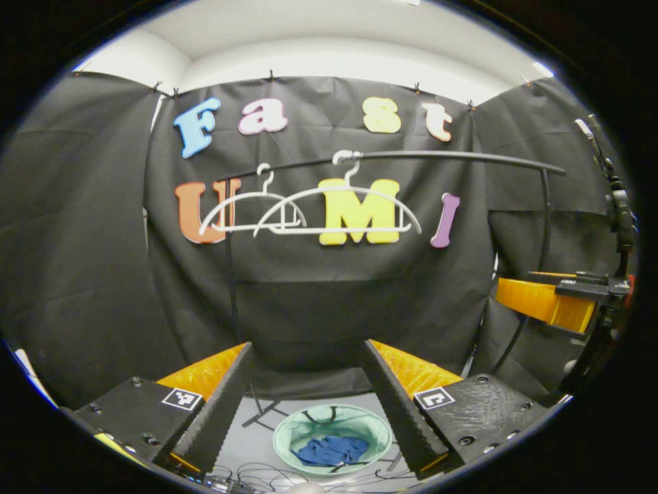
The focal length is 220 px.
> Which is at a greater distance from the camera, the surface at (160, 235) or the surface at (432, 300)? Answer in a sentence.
Of the surface at (160, 235) and the surface at (432, 300), the one farther from the camera is the surface at (432, 300).
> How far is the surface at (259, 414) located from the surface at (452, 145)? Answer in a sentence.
The 3D distance between the surface at (259, 414) and the surface at (452, 145) comes to 169.9 cm.
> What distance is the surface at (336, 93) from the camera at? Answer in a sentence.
The distance between the camera and the surface at (336, 93) comes out to 76.5 cm.
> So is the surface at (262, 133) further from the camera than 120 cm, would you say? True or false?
False
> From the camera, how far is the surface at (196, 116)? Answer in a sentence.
The camera is separated from the surface at (196, 116) by 68.8 cm.
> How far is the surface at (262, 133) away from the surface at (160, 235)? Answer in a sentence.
In the real scene, the surface at (262, 133) and the surface at (160, 235) are separated by 67.0 cm, point to point.
